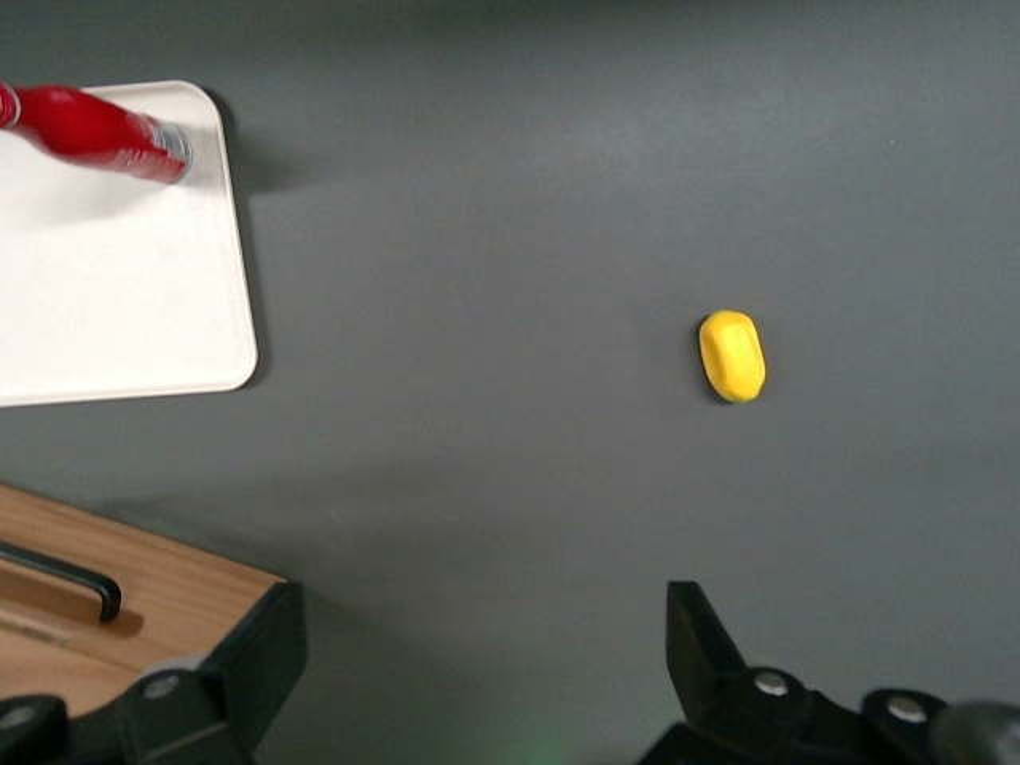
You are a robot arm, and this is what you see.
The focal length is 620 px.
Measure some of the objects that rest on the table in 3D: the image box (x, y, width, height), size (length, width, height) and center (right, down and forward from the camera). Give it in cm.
yellow object: [700, 311, 65, 92]; [7.7, 4.4, 4.6]; [18.9, -2.4, 52.9] cm

